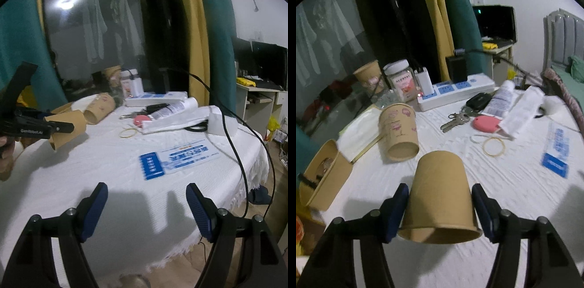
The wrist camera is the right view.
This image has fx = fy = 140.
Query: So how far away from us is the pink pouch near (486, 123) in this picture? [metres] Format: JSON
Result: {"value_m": 0.233}
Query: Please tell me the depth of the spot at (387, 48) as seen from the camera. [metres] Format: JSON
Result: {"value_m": 0.678}
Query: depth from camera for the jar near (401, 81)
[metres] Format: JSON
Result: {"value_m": 0.304}
